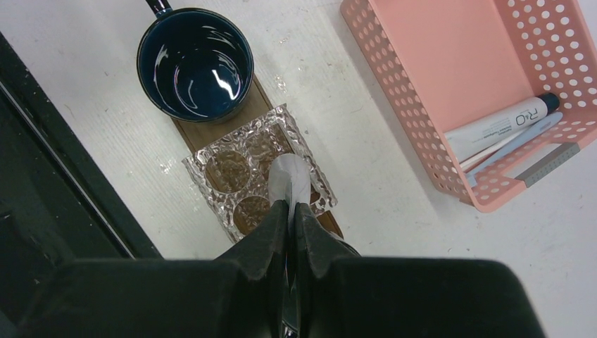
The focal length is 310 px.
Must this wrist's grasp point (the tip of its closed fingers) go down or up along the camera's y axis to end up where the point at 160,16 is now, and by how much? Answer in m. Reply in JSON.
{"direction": "up", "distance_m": 0.135}

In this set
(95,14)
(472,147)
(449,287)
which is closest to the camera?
(449,287)

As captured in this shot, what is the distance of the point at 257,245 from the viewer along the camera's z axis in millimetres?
88

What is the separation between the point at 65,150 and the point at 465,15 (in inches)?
20.03

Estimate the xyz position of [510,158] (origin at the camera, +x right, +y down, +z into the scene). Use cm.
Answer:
(26.7, -1.2, 37.8)

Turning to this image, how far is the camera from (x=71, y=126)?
0.329 metres

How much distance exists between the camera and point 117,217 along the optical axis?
347 millimetres

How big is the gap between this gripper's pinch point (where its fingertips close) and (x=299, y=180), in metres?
0.014

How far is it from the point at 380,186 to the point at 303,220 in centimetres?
30.3

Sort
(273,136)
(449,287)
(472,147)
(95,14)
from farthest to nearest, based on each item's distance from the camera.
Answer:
(472,147) → (95,14) → (273,136) → (449,287)

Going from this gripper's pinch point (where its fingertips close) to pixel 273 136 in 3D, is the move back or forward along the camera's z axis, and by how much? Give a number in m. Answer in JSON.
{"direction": "forward", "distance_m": 0.107}

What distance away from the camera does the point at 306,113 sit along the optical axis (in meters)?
0.370

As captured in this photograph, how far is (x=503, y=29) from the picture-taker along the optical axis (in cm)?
40.1

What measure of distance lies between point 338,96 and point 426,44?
134 millimetres

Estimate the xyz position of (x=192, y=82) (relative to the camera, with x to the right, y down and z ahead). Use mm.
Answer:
(-107, -89, 314)

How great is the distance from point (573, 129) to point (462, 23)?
187 mm

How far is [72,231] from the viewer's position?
338 mm

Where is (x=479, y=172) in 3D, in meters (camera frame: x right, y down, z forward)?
(0.234, 0.005, 0.387)

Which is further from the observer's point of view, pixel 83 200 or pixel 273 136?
pixel 83 200

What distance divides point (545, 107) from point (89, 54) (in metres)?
0.547

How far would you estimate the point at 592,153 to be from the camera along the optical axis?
17.51 inches

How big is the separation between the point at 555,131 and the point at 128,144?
1.693ft

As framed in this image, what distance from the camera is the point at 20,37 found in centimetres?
31.4

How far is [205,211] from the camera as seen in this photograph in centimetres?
36.1

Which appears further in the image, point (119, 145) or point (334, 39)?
point (334, 39)

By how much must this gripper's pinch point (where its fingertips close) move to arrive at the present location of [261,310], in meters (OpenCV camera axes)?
(-0.003, 0.007, -0.096)

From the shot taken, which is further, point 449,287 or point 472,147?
point 472,147
